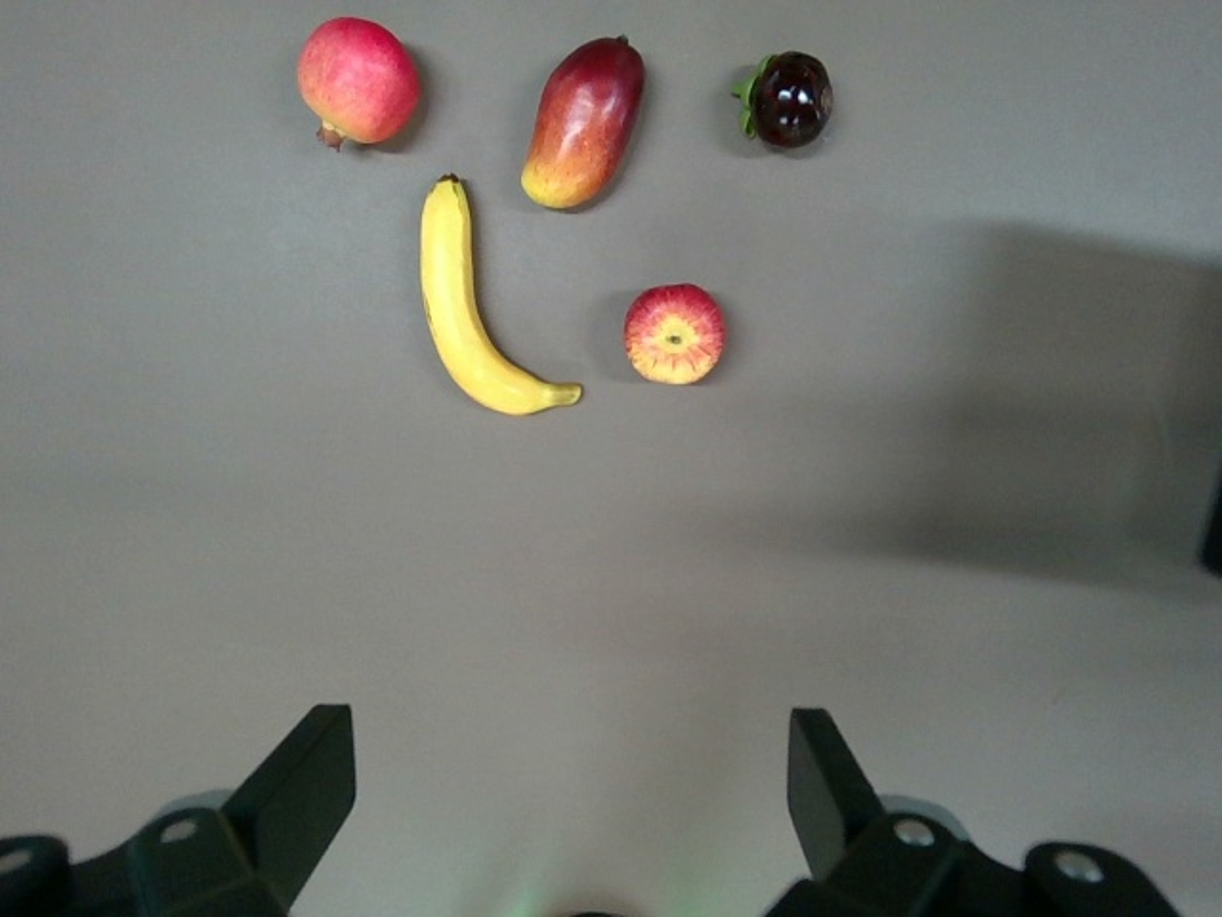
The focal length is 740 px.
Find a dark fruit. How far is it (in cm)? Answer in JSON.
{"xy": [787, 96], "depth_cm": 49.9}
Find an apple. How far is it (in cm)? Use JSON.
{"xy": [673, 323], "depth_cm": 52.5}
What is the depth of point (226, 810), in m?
0.116
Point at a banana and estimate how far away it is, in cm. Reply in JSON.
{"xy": [499, 383], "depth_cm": 56.7}
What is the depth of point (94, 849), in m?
0.711
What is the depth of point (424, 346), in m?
0.598
